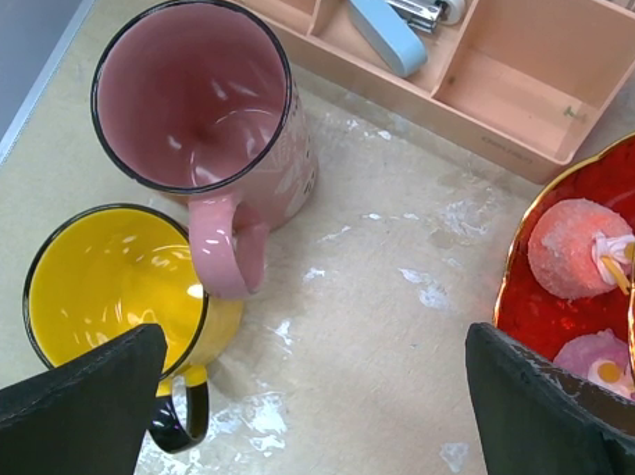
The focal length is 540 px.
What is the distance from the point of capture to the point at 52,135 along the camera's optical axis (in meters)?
0.36

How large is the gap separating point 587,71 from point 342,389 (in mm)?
231

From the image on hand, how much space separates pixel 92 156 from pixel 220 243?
178 mm

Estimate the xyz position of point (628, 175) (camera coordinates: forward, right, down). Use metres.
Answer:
(0.293, 0.174, -0.035)

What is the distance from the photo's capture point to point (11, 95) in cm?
39.3

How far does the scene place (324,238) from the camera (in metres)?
0.34

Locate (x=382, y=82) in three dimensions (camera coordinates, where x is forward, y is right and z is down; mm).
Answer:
(310, 38, -89)

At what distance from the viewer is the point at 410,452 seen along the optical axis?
31.0cm

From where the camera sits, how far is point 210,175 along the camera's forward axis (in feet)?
1.12

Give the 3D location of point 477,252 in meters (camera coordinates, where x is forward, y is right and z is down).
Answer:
(0.324, 0.097, 0.009)

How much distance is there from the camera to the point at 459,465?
306mm

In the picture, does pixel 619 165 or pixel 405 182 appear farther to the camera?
pixel 405 182

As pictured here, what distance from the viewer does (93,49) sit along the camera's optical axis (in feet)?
1.22

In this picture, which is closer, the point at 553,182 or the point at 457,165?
the point at 553,182

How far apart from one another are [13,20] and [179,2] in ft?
0.69

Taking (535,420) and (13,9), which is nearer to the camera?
(535,420)

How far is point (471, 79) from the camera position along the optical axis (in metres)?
0.34

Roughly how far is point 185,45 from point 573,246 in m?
0.22

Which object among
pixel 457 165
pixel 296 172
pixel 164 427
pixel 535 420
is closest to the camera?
pixel 535 420

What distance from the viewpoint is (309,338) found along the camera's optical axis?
32.6cm

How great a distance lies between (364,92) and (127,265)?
17.8 cm

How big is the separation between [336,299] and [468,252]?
3.36 inches

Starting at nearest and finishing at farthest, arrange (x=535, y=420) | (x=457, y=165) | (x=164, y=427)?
1. (x=535, y=420)
2. (x=164, y=427)
3. (x=457, y=165)
